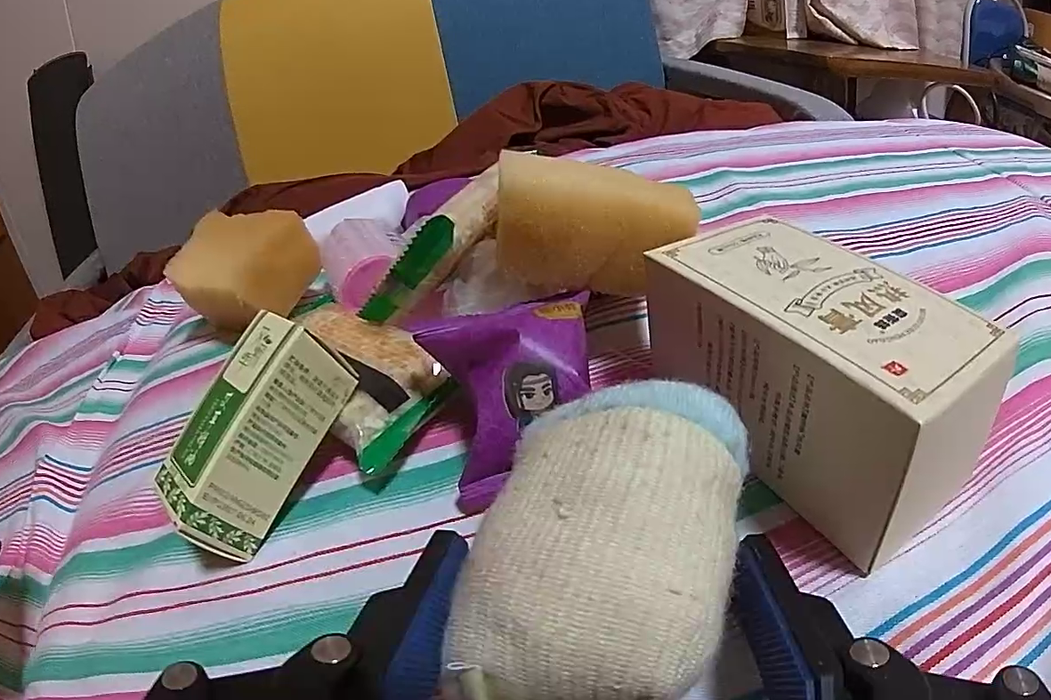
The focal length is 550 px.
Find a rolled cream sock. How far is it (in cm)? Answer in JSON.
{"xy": [605, 560], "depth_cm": 9.0}
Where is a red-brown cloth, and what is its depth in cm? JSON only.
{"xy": [587, 116], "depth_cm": 55.4}
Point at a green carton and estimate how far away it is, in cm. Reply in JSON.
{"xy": [258, 436], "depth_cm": 13.8}
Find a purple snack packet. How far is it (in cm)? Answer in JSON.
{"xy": [516, 382], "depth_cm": 14.5}
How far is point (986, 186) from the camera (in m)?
0.31
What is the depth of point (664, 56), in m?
0.91
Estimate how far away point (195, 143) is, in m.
0.67
